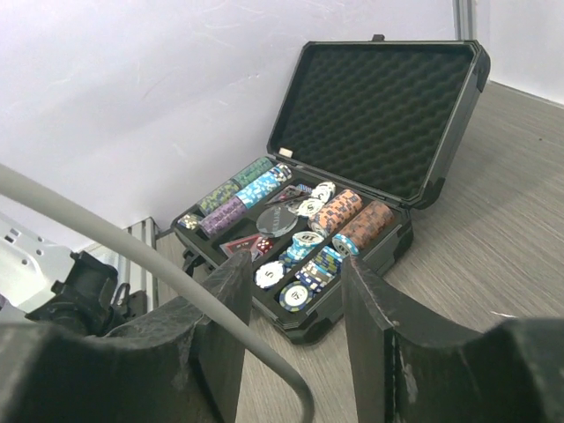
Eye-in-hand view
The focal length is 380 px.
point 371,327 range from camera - 79 mm
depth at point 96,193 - 723 mm
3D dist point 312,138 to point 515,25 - 408 mm
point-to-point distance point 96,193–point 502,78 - 806 mm
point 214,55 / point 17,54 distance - 287 mm
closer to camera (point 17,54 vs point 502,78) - Point 17,54
